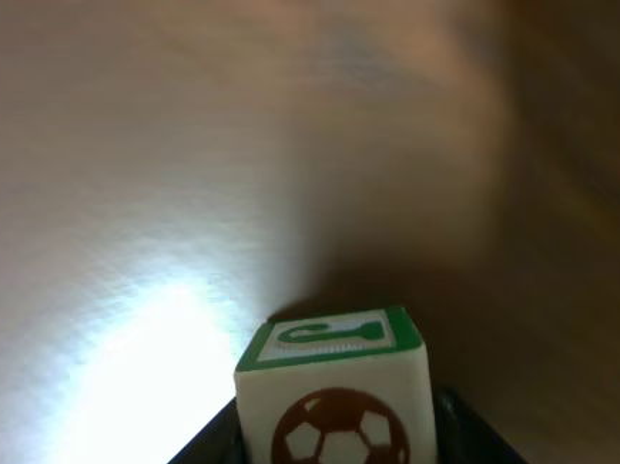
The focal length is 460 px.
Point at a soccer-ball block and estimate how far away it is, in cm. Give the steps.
Location: (332, 372)
Edge pixels: (242, 429), (431, 407)
Apparent span = sqrt((431 - 242)^2 + (429 - 407)^2) = 190 px
Physical span ≈ 2.9 cm
Depth = focal length * physical span / apparent span = 460 * 2.9 / 190 = 7.0 cm
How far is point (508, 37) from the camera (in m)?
0.093
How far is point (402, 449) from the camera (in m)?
0.070
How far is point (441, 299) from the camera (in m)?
0.099
